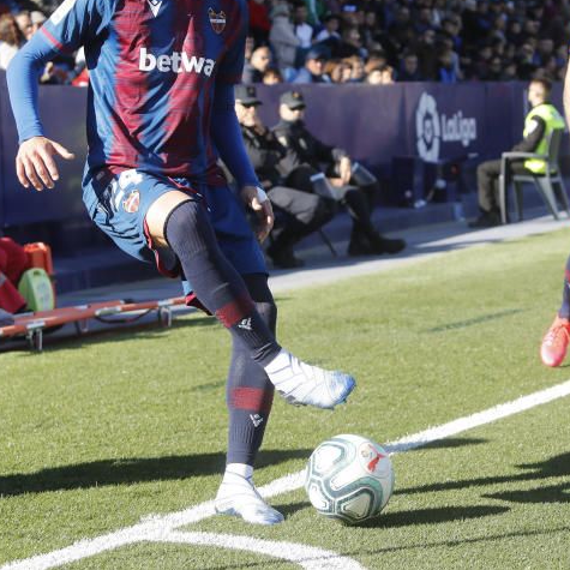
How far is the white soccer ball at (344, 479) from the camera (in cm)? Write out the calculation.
Edge pixels: (349, 434), (349, 524)
True span ≈ 28.7 cm
Apparent span = 524 - 434 = 90 px
Focal length ≈ 1510 px
Depth = focal length · true span / apparent span = 1510 · 28.7 / 90 = 481.5 cm
